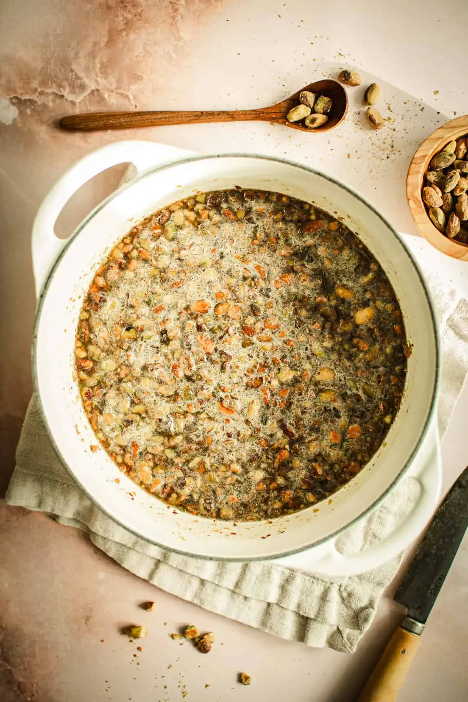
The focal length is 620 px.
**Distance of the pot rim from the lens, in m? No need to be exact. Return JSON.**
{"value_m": 0.41}

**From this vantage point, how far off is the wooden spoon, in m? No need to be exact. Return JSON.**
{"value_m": 0.48}

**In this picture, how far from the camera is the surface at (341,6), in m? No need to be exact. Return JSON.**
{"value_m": 0.49}

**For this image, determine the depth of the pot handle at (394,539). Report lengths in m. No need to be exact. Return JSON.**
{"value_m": 0.43}

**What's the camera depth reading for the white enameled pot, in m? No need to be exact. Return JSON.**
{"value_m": 0.45}

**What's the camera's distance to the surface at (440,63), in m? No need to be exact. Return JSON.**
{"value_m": 0.49}

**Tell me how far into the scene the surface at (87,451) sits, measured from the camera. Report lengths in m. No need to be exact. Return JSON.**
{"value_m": 0.45}

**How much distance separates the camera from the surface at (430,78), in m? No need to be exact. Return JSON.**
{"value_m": 0.49}

